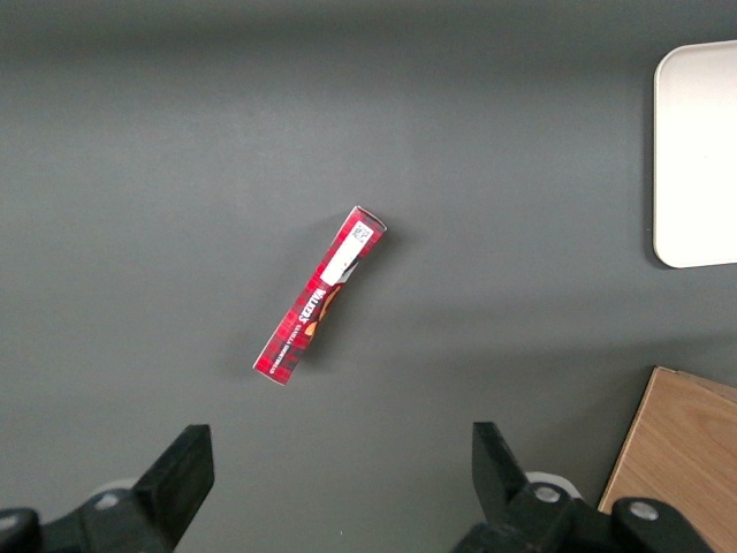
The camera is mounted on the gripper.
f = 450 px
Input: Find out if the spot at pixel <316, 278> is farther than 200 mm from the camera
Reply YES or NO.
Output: YES.
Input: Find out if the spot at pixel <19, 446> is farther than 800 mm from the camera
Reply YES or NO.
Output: NO.
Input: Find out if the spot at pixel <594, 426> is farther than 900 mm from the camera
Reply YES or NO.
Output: NO.
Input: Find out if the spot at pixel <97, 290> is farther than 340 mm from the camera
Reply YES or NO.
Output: YES.
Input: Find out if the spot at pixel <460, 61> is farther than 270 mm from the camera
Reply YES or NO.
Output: YES.
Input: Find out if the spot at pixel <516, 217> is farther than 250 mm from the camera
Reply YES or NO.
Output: YES.
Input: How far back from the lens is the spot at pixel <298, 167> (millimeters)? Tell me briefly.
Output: Its depth is about 533 mm.
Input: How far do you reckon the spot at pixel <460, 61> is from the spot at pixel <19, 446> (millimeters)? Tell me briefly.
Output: Estimated: 739 mm.
